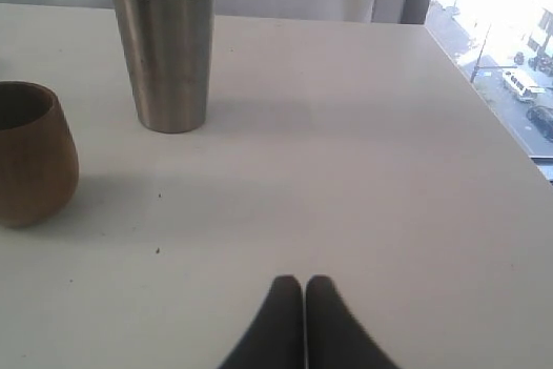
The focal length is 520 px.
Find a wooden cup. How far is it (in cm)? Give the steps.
Position in the image: (17, 170)
Endpoints: (17, 82), (17, 226)
Size in pixels = 226 − 82 = 144 px
Real size ≈ 9.3 cm
Depth = focal length × real size ÷ size in pixels = 520 × 9.3 ÷ 144 = 33.6 cm
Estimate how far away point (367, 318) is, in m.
0.313
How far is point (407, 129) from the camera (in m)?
0.514
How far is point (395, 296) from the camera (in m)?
0.330
